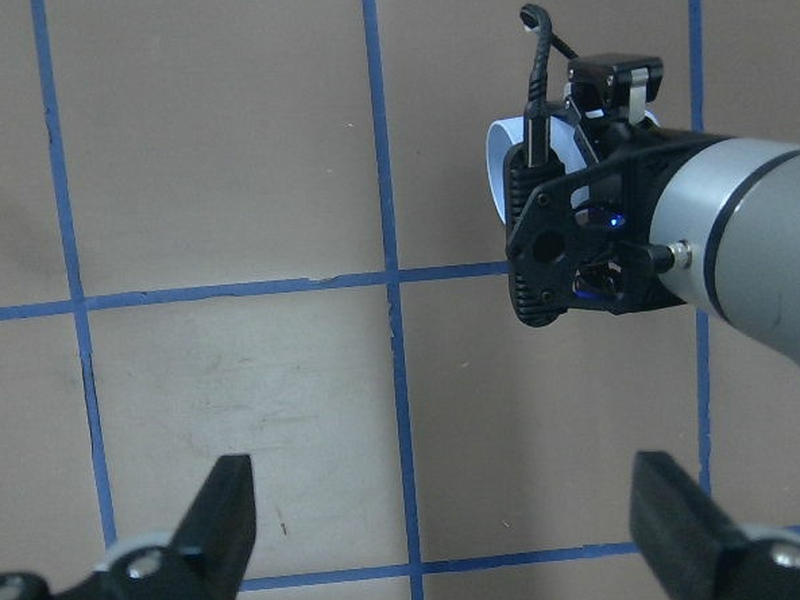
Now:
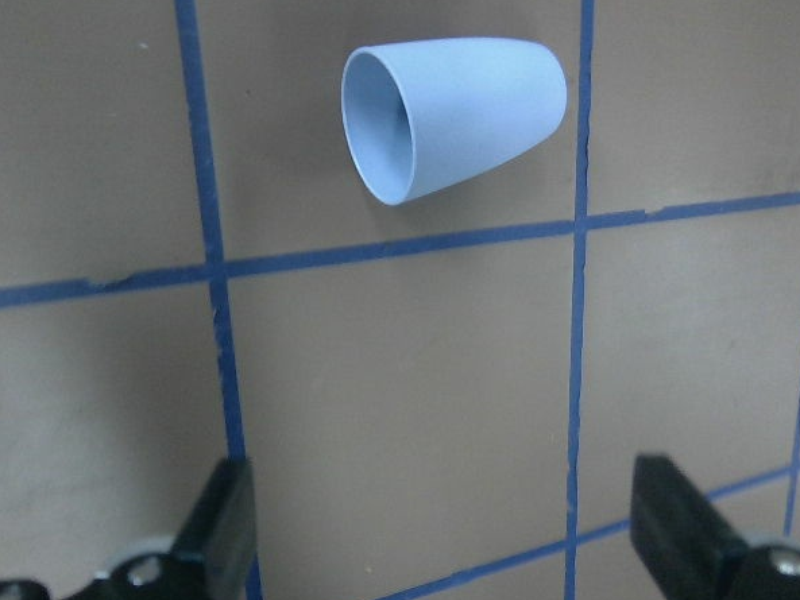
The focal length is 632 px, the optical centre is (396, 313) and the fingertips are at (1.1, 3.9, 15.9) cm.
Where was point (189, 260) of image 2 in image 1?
[374, 269]
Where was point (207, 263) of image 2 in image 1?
[386, 271]
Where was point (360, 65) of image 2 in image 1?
[495, 133]
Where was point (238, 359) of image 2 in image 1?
[405, 341]
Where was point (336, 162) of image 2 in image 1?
[482, 202]
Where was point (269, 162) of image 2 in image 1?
[432, 201]
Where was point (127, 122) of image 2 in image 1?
[337, 174]
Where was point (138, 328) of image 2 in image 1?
[338, 314]
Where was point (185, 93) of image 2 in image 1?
[376, 155]
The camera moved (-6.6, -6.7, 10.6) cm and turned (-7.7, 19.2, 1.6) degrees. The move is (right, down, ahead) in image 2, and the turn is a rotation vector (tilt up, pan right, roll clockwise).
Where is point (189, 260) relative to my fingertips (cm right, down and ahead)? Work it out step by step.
Match in image 1: (374, 269)
Lens distortion: small
Without the rotation = (374, 269) rotated by (7.7, -19.2, -1.6) degrees = (145, 179)
Shift in y = 179 - 260 = -81 px
Pixels from centre = 179 - 313 = -134 px
Depth = (focal length × move down - pixels from centre × move ahead) / shift = (632 × (-6.7) - (-134) × 10.6) / (-81) = (-4234.4 - (-1420.4)) / (-81) = -2814 / (-81) = 34.7 cm
Right of the camera = (x - centre x) × depth / focal length = (189 - 396) × 34.7 / 632 = -11.4 cm
Down from the camera = (y - centre y) × depth / focal length = (260 - 313) × 34.7 / 632 = -2.9 cm
From the fingertips = (right, down, depth) - fingertips = (-11.4, -2.9, 34.7) - (1.1, 3.9, 15.9) = (-12.5, -6.8, 18.8) cm
Between the fingers? no
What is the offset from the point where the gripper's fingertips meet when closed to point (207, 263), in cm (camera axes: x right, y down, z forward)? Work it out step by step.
Match in image 1: (386, 271)
Lens distortion: small
Without the rotation = (386, 271) rotated by (7.7, -19.2, -1.6) degrees = (159, 181)
Shift in y = 181 - 263 = -82 px
Pixels from centre = 181 - 313 = -132 px
Depth = (focal length × move down - pixels from centre × move ahead) / shift = (632 × (-6.7) - (-132) × 10.6) / (-82) = (-4234.4 - (-1399.2)) / (-82) = -2835.2 / (-82) = 34.6 cm
Right of the camera = (x - centre x) × depth / focal length = (207 - 396) × 34.6 / 632 = -10.3 cm
Down from the camera = (y - centre y) × depth / focal length = (263 - 313) × 34.6 / 632 = -2.7 cm
From the fingertips = (right, down, depth) - fingertips = (-10.3, -2.7, 34.6) - (1.1, 3.9, 15.9) = (-11.4, -6.6, 18.7) cm
Between the fingers? no
